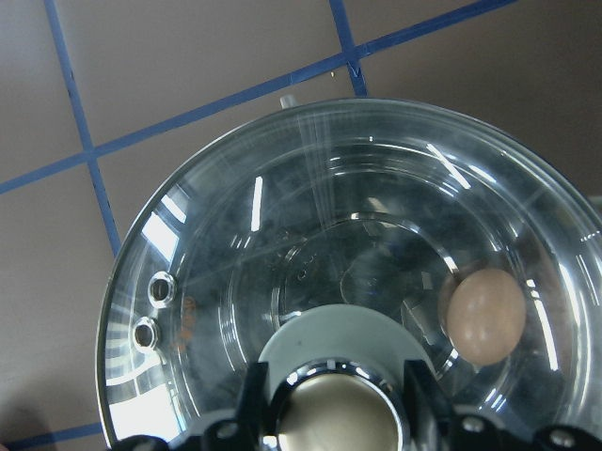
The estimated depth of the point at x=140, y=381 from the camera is 231 mm.
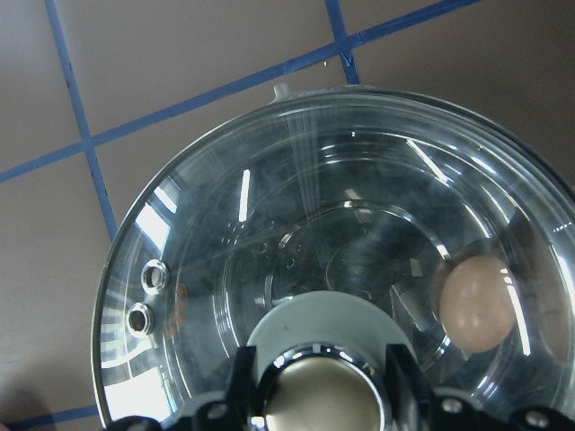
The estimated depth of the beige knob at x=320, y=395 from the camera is 138 mm.
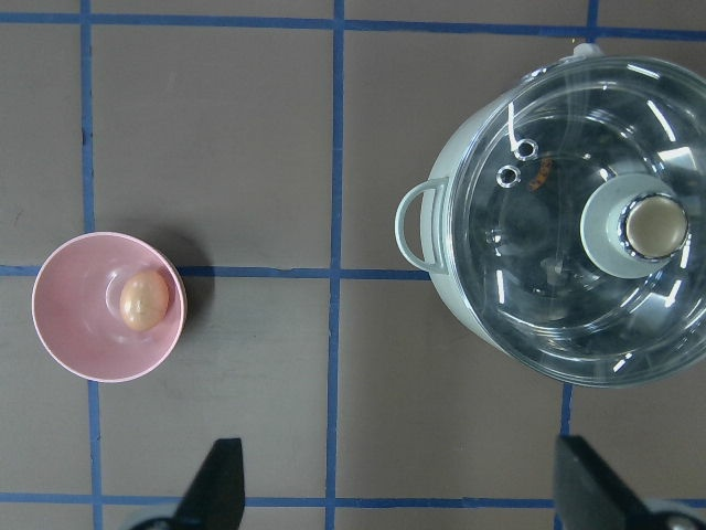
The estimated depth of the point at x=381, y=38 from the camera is 488 mm.
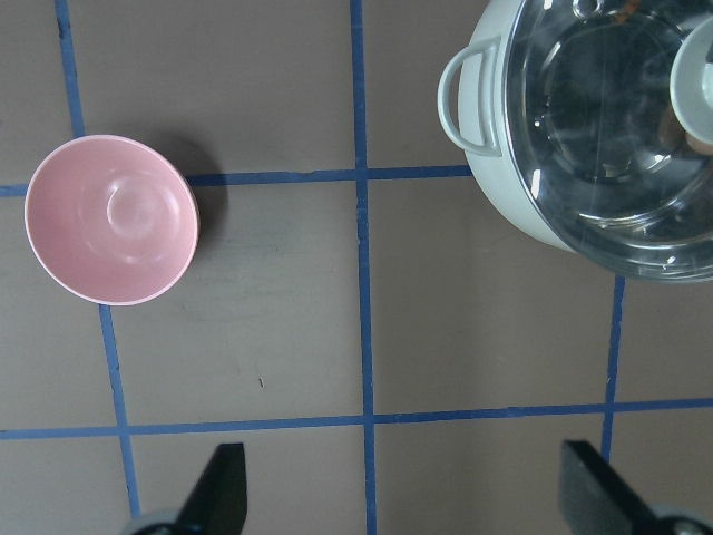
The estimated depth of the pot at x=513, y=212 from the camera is 386 mm.
